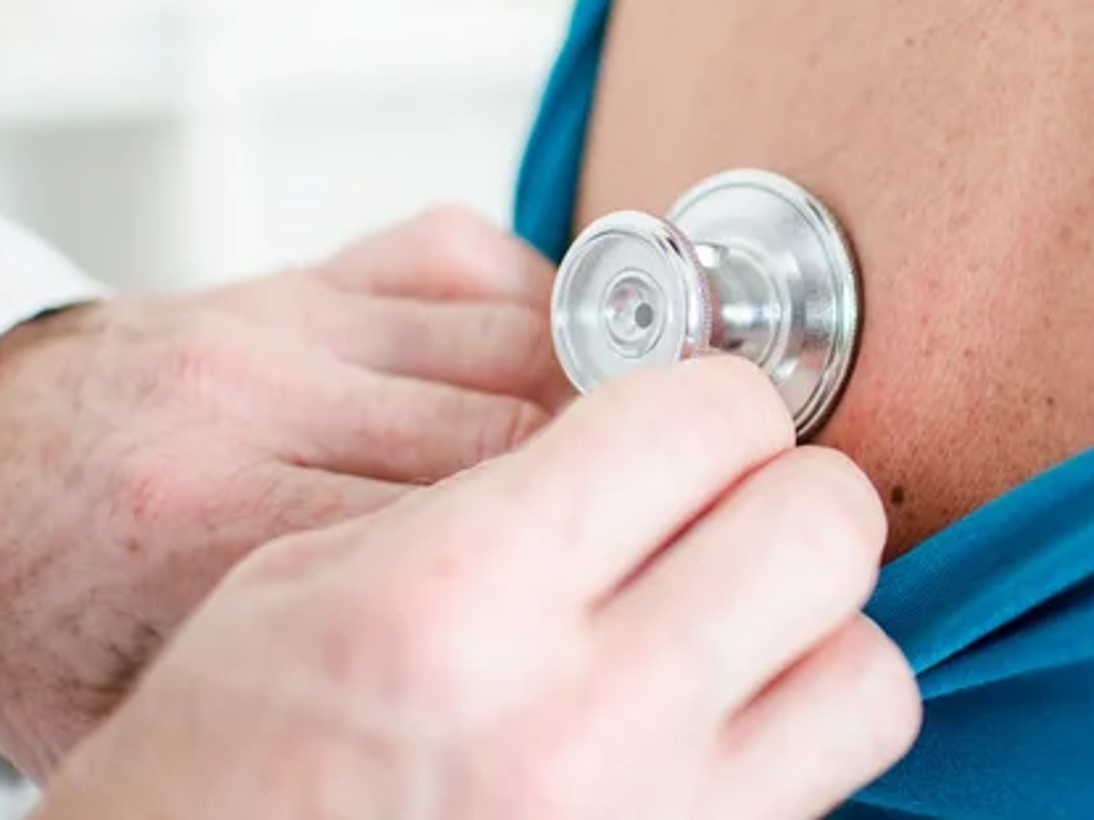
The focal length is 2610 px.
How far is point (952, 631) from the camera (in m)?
0.398
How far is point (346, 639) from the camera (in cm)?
34.1
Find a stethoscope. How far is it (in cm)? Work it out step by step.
Location: (715, 291)
Opposite edges: (554, 288), (858, 293)
Span in pixels = √((858 − 554)² + (293 − 288)²) = 304 px
True span ≈ 5.0 cm
Depth = focal length × true span ÷ span in pixels = 2610 × 5.0 ÷ 304 = 42.9 cm
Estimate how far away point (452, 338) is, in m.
0.500
